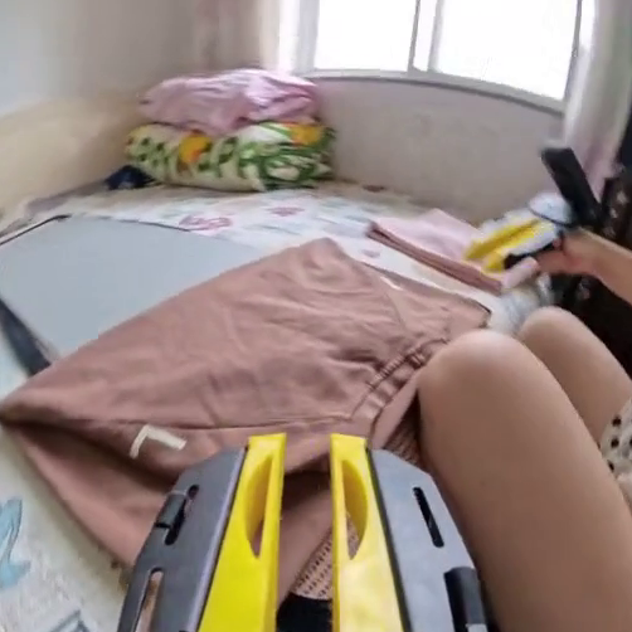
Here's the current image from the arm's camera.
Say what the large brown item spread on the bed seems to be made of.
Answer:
Soft fabric
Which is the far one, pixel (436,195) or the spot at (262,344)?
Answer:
pixel (436,195)
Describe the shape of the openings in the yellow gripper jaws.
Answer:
Long, curved half-ovals
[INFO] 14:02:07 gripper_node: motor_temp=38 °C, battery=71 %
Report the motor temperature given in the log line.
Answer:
The log line gives a motor temperature of 38 °C.
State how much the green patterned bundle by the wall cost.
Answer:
Can't tell from the photo
